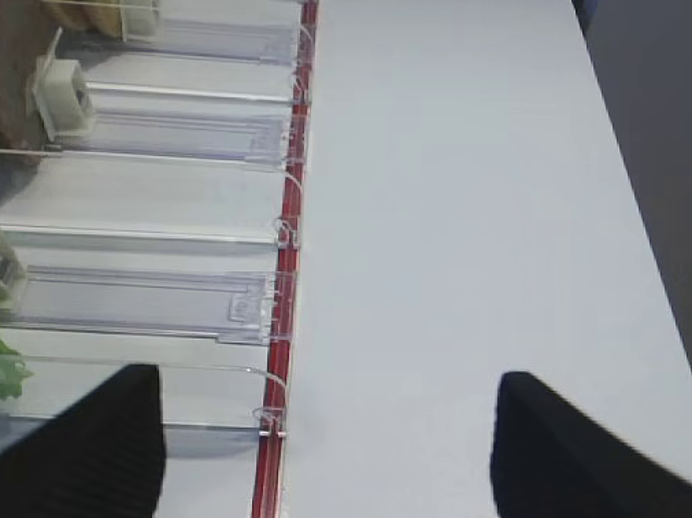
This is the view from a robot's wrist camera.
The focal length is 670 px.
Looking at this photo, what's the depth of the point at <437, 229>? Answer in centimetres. Somewhere near 37.7 centimetres.
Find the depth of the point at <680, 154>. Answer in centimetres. Estimated at 71.9 centimetres.
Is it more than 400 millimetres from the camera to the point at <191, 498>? nope
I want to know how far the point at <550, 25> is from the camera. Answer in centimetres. I'd estimate 50.2 centimetres.
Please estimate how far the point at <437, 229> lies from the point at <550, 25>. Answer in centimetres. Somewhere around 22.4 centimetres.
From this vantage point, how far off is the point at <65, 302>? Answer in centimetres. I'd say 33.3 centimetres.
